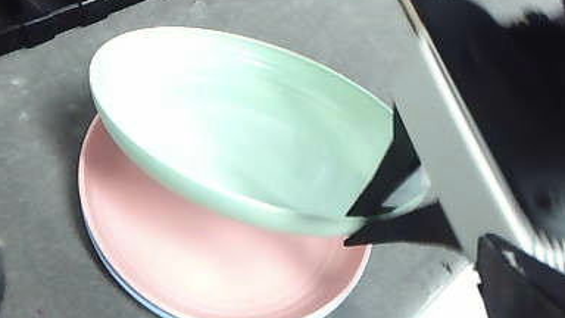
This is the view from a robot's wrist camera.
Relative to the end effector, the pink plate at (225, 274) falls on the left.
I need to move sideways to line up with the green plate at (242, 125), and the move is 1 millimetre left.
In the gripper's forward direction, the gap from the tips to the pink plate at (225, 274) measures 254 millimetres.
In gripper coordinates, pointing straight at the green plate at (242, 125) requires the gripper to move down.
